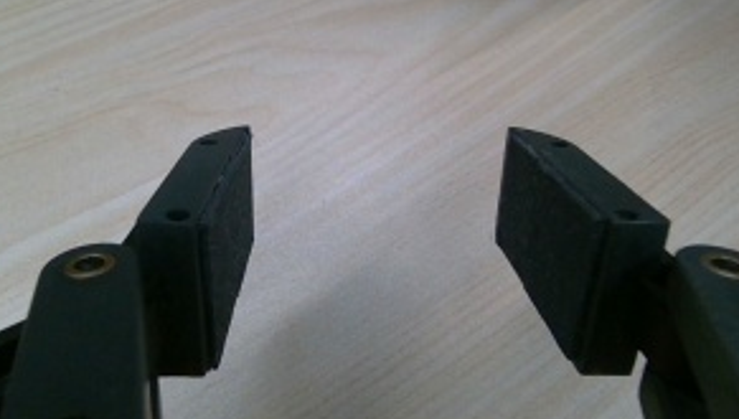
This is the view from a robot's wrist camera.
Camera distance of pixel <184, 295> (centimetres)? about 7.7 cm
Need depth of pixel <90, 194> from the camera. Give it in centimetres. about 14.1 cm
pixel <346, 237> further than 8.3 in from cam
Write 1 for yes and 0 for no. 0
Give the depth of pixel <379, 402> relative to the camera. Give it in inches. about 4.8 in
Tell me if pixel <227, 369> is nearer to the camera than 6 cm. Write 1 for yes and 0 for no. 0
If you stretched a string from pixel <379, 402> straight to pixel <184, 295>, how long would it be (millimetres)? about 60 mm
